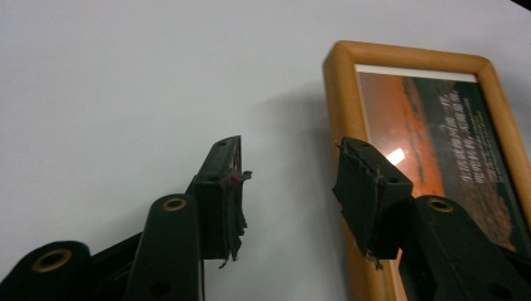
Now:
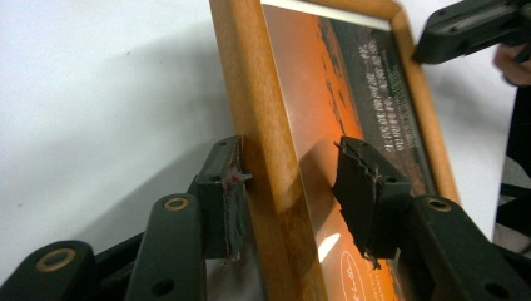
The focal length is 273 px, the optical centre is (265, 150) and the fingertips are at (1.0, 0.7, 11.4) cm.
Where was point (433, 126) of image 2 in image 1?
[523, 164]
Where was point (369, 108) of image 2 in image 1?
[447, 145]
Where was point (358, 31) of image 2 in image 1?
[440, 85]
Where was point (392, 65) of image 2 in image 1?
[475, 111]
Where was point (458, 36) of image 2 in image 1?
out of view
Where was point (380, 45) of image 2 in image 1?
[462, 95]
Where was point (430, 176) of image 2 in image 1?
[518, 211]
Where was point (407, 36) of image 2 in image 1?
[496, 86]
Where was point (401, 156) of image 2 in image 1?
[480, 187]
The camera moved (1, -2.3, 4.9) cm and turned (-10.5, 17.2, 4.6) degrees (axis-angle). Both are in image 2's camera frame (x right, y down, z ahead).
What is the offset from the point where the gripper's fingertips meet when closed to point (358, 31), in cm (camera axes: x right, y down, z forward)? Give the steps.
In image 1: (440, 85)
Lens distortion: small, but the shift is too small to rely on once the turn is undone
Depth by eye: about 13.5 cm
Right of the camera = (x - centre x) * depth / focal length = (358 - 265) * 13.5 / 273 = 4.6 cm
Down from the camera = (y - centre y) * depth / focal length = (31 - 150) * 13.5 / 273 = -5.9 cm
From the fingertips = (right, down, depth) - fingertips = (4.6, -5.9, 13.5) - (1.0, 0.7, 11.4) = (3.6, -6.6, 2.1) cm
Between the fingers? no
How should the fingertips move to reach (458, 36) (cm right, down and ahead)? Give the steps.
In image 1: out of view, so can't triangulate
Depth by eye: about 13.0 cm
Right of the camera = (x - centre x) * depth / focal length = (458 - 265) * 13.0 / 273 = 9.2 cm
Down from the camera = (y - centre y) * depth / focal length = (36 - 150) * 13.0 / 273 = -5.4 cm
From the fingertips = (right, down, depth) - fingertips = (9.2, -5.4, 13.0) - (1.0, 0.7, 11.4) = (8.2, -6.1, 1.6) cm
Between the fingers? no
